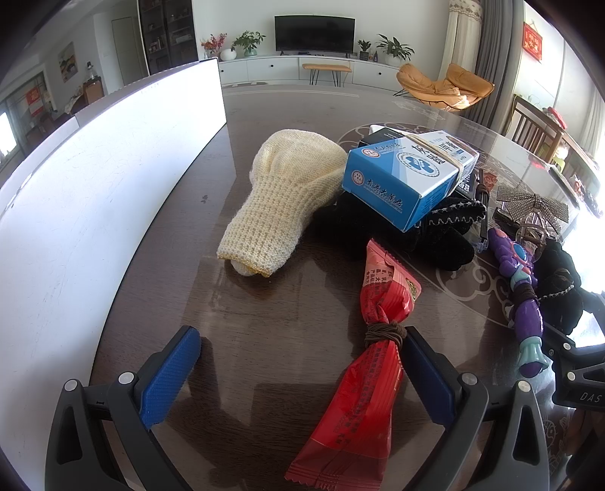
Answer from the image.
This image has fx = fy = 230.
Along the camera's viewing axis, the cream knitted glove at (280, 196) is 0.124 m out.
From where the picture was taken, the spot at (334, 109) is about 0.282 m away.
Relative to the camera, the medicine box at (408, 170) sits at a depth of 0.092 m.
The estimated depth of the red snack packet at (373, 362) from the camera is 0.086 m.
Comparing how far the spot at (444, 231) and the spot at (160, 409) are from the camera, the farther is the spot at (444, 231).
